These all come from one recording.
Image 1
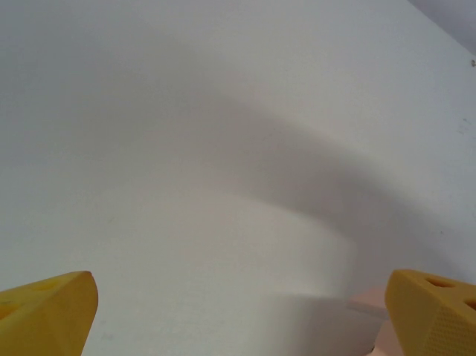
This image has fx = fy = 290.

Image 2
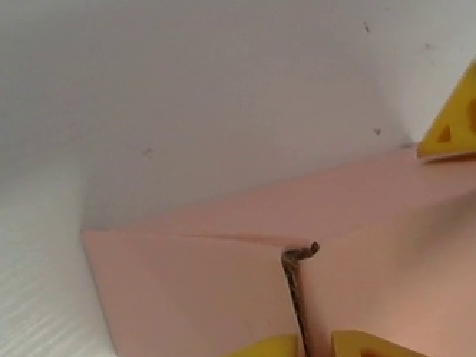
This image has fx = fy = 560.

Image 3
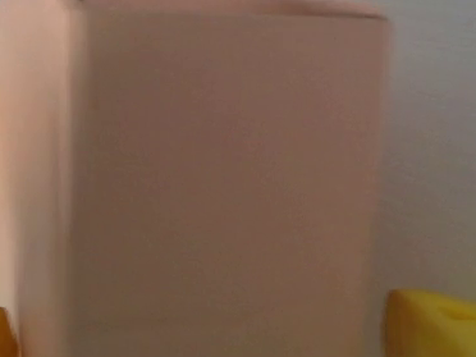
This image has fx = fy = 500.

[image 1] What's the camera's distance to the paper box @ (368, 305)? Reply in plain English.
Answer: Seen from the camera, the paper box @ (368, 305) lies at a depth of 28.1 cm.
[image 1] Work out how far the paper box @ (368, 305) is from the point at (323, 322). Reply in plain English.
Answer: The 3D distance between the paper box @ (368, 305) and the point at (323, 322) comes to 6.0 cm.
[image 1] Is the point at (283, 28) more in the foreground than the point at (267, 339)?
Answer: No
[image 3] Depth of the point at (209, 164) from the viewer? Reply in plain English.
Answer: By my estimate, the point at (209, 164) is 6.4 cm from the camera.
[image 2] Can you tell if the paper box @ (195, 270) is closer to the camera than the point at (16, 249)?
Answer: Yes
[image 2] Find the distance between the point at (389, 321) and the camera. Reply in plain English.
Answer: The point at (389, 321) has a depth from the camera of 10.3 cm.
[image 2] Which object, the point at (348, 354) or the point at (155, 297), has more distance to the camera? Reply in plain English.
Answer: Of the point at (348, 354) and the point at (155, 297), the camera is farther from the point at (155, 297).
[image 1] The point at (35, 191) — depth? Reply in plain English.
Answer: The z-distance from the camera to the point at (35, 191) is 17.3 cm.
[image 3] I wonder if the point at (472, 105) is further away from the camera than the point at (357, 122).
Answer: Yes
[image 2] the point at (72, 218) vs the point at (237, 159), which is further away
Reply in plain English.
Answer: From the camera's viewpoint, the farther of the point at (72, 218) and the point at (237, 159) is the point at (237, 159).
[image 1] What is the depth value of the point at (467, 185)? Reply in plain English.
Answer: The estimated depth of the point at (467, 185) from the camera is 40.5 cm.
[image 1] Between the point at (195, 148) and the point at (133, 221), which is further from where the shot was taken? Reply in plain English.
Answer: Given the point at (133, 221) and the point at (195, 148), the farther one from the lens is the point at (195, 148).
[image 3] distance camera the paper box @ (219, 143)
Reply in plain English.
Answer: The paper box @ (219, 143) sits 6.3 cm from the camera.
